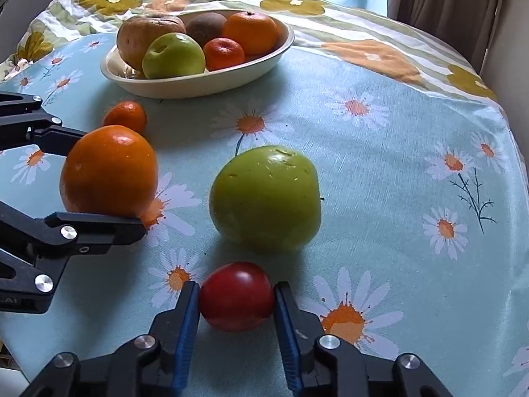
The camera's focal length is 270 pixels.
Query: Say the depth of the red tomato at pixel 237,298.
Result: Approx. 10.8cm.
Query: Please identify which of the green fruit at pixel 264,201 and the blue daisy cloth at pixel 420,259 is nearest the camera.
Result: The green fruit.
Query: More than 10cm wide: is that true of the green fruit at pixel 264,201? Write 1 for yes and 0 for no.
Result: 0
Query: Estimate the distance that separates the red tomato at pixel 237,298 and the blue daisy cloth at pixel 420,259.
Result: Approx. 11.4cm.
